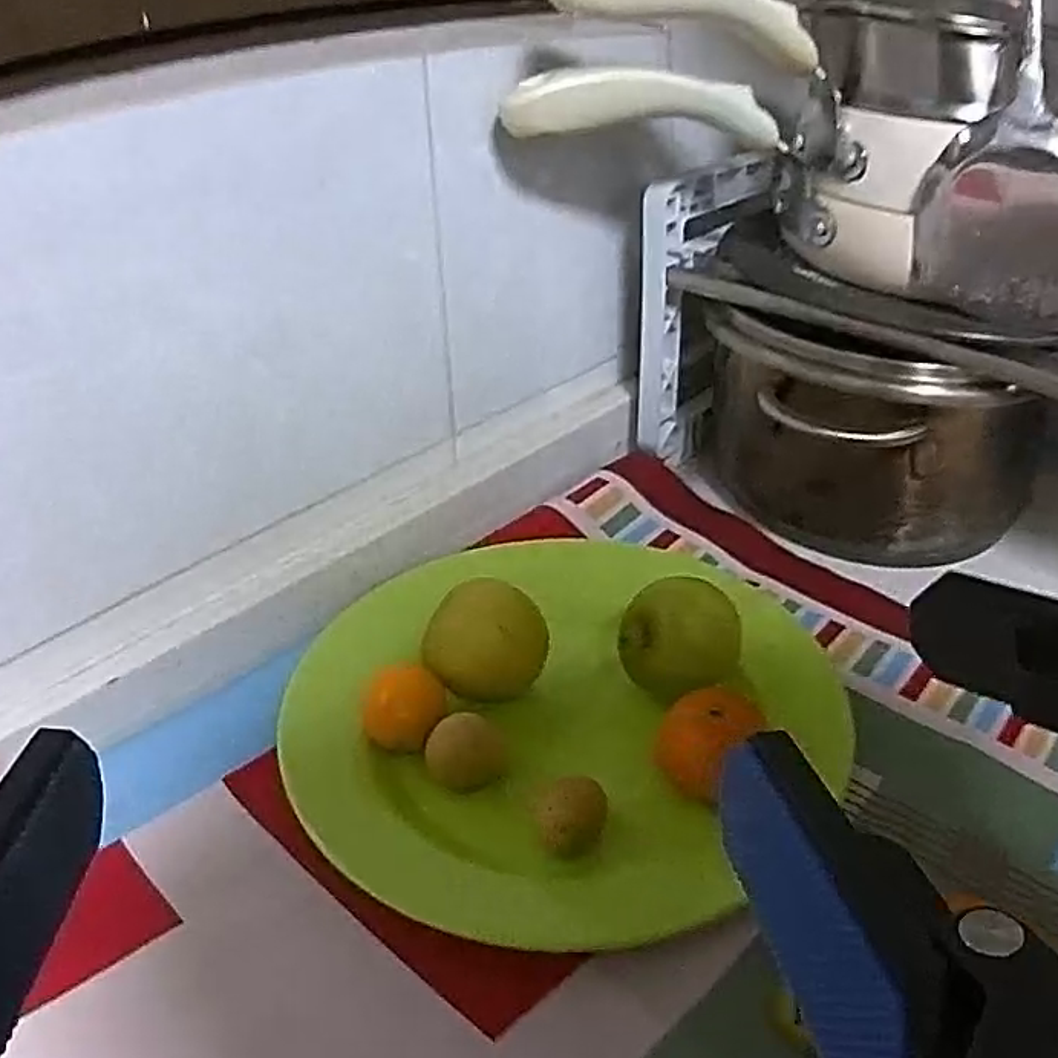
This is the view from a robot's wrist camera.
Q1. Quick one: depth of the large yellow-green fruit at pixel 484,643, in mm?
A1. That's 357 mm.

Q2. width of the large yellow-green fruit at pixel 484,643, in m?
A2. Roughly 0.048 m.

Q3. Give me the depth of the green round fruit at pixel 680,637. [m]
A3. It's 0.348 m away.

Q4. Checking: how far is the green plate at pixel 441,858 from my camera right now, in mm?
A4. About 305 mm.

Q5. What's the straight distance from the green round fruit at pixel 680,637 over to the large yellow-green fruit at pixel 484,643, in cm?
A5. Approximately 7.6 cm.

